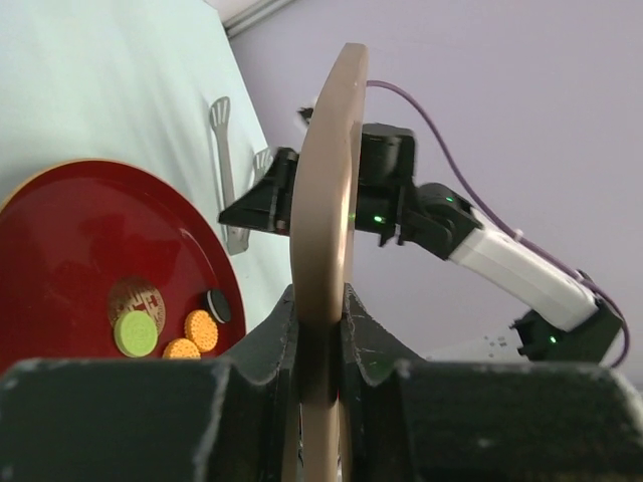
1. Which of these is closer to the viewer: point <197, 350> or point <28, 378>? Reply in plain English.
Going with point <28, 378>.
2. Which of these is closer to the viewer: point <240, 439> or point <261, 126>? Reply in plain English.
Going with point <240, 439>.
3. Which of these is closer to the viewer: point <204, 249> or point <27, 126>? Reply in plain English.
Going with point <27, 126>.
